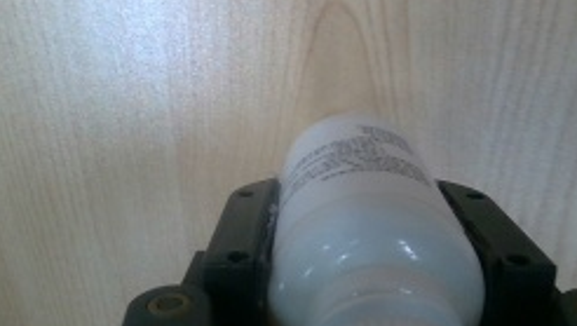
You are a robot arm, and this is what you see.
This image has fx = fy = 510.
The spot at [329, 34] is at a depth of 13.9 cm.
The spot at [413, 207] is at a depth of 7.5 cm.
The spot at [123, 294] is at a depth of 17.1 cm.
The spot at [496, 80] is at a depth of 14.2 cm.
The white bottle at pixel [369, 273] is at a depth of 6.9 cm.
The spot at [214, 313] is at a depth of 7.6 cm.
